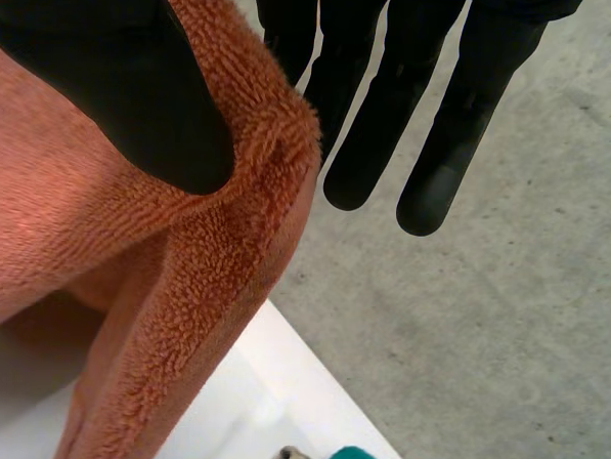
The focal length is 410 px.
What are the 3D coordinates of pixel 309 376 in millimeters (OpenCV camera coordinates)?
(6, 238, 659)

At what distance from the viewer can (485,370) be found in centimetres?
63.2

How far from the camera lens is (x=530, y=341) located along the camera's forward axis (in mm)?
607

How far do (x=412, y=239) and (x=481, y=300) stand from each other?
0.138 metres

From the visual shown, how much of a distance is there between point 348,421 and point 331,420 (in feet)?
0.149

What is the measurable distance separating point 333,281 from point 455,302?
0.656 feet

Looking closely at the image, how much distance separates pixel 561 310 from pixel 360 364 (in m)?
0.316

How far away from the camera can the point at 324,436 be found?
0.580 metres

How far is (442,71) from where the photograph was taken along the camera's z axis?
0.611m

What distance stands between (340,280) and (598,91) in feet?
1.510

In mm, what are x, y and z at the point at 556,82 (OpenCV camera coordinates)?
(352, -206, 566)

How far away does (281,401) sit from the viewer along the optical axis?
0.569m

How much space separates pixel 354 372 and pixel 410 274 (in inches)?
7.87

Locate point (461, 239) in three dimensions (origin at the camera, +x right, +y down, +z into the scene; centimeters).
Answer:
(23.9, 1.5, 62.7)

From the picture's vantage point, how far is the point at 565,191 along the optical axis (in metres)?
0.574

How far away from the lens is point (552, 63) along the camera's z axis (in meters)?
0.565

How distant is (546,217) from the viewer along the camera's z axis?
586mm

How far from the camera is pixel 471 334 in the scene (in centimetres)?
63.4
